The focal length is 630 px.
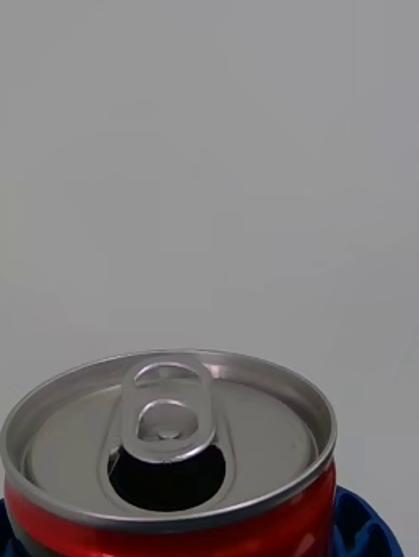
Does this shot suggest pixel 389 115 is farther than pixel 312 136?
Yes

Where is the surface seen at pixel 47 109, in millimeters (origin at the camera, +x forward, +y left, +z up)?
(227, 59, 62)

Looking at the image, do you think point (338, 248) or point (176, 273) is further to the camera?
point (338, 248)

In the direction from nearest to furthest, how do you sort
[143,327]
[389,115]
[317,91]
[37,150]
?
[37,150] → [143,327] → [317,91] → [389,115]

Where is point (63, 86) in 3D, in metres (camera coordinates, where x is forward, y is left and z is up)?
(0.231, 0.054, 0.071)

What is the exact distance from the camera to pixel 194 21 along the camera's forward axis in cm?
26.9

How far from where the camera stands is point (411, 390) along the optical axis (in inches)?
19.43

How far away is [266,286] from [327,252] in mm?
57

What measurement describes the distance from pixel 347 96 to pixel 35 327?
8.81 inches

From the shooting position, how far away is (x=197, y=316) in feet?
1.003

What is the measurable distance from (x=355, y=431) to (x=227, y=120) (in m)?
0.253

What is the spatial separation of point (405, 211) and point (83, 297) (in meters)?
0.259

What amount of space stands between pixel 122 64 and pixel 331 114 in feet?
0.484

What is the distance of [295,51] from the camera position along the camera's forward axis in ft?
1.052

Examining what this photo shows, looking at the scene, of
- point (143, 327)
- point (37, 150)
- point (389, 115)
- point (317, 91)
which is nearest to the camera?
point (37, 150)

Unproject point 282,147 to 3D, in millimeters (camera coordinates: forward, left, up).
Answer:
(328, -37, 68)

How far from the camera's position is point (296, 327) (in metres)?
0.367

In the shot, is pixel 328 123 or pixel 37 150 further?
pixel 328 123

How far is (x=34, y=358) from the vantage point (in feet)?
0.800

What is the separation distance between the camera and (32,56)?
0.219 m

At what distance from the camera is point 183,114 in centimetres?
27.5

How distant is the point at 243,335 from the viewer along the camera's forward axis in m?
0.334
